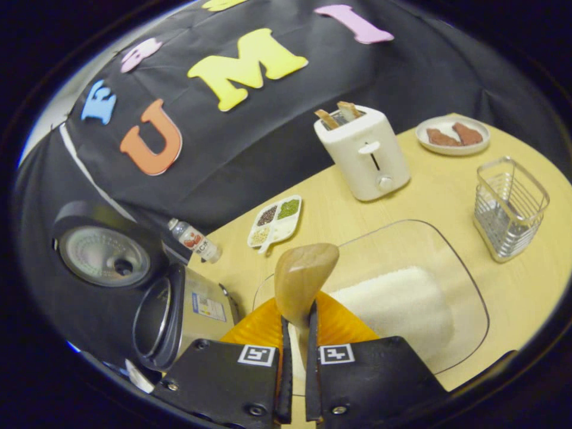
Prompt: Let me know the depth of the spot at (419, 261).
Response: Looks like 8.2 inches.

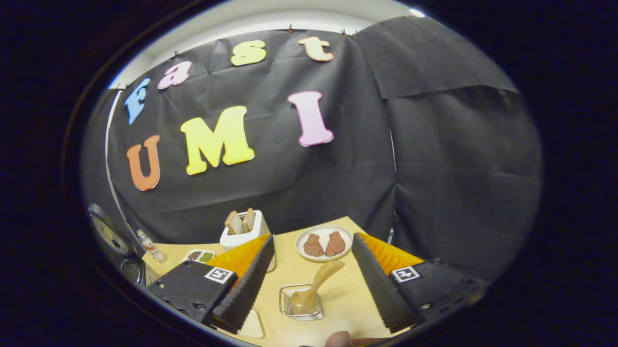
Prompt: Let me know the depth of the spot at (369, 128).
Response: Looks like 30.6 inches.

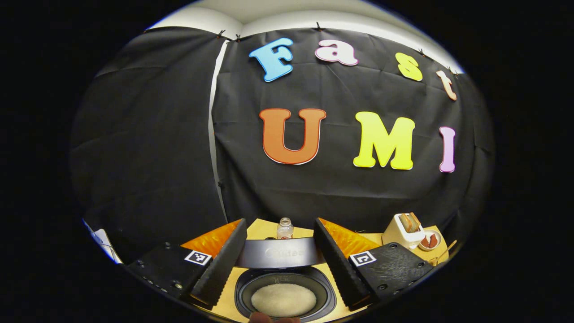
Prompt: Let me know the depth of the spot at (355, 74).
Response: Looks like 20.2 inches.

